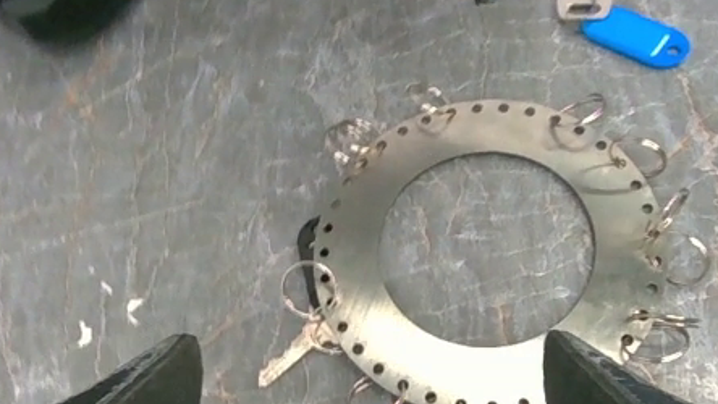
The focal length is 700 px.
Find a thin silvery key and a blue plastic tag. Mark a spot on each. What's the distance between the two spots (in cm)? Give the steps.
Thin silvery key: at (582, 0), depth ≈ 31.9 cm
Blue plastic tag: at (646, 41), depth ≈ 30.3 cm
Gap across the image ≈ 3.3 cm
Depth gap = 31.9 - 30.3 = 1.6 cm
Straight-line distance = sqrt(gap across the image^2 + depth gap^2) = sqrt(3.3^2 + 1.6^2) = 3.7 cm
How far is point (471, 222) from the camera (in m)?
0.290
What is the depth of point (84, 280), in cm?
31.6
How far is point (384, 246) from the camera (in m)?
0.294
